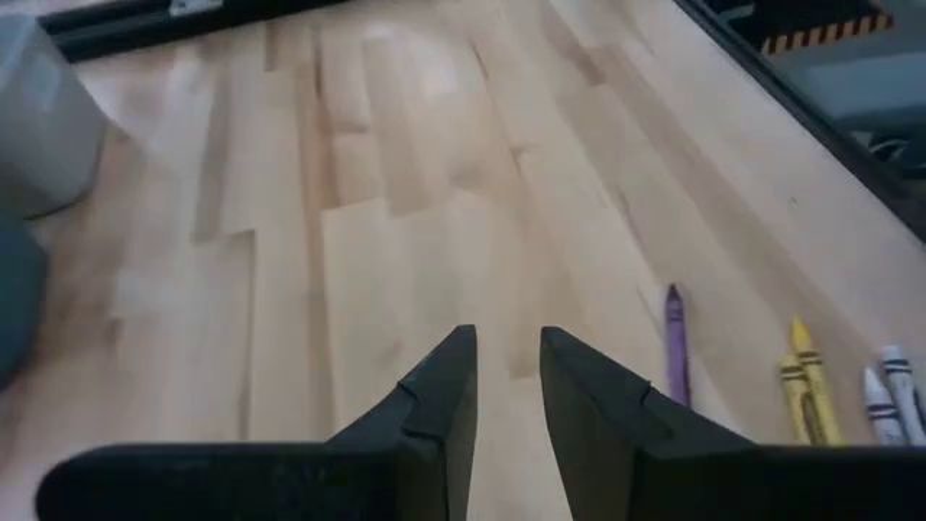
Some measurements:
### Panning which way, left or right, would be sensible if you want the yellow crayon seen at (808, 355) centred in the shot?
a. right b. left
a. right

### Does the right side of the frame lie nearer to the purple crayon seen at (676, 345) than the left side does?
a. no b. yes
b. yes

